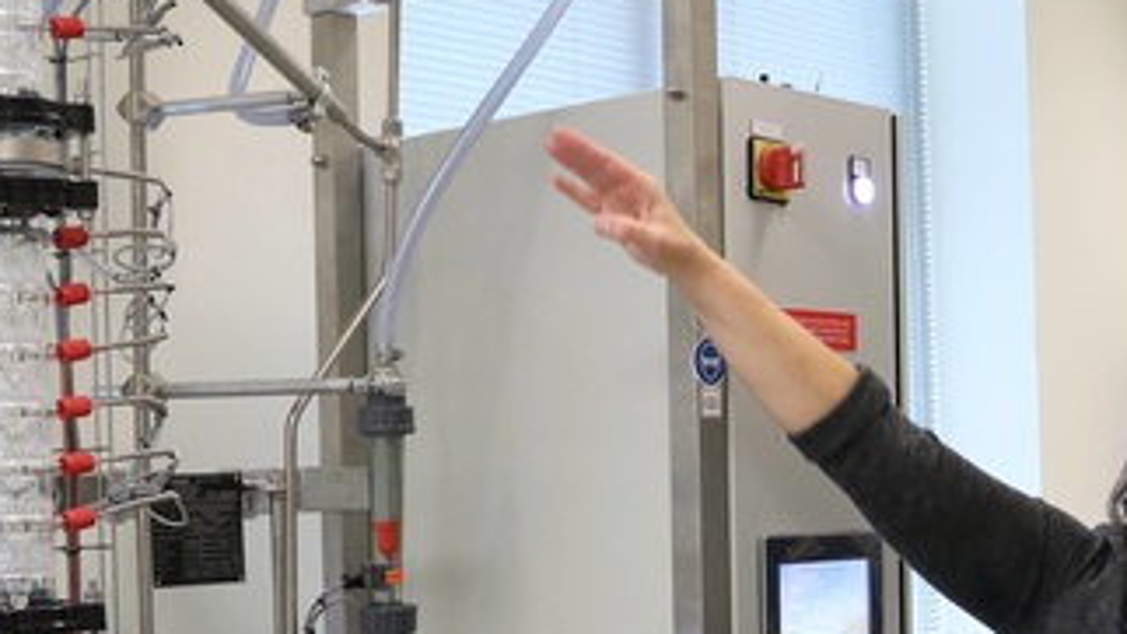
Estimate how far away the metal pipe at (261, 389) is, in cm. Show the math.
Edges: (153, 392), (370, 385)
Real span ≈ 23.9 cm
Span in pixels = √((370 - 153)² + (392 - 385)²) = 217 px
Focal length ≈ 1970 px
Depth = focal length × real span / span in pixels = 1970 × 23.9 / 217 = 217.0 cm
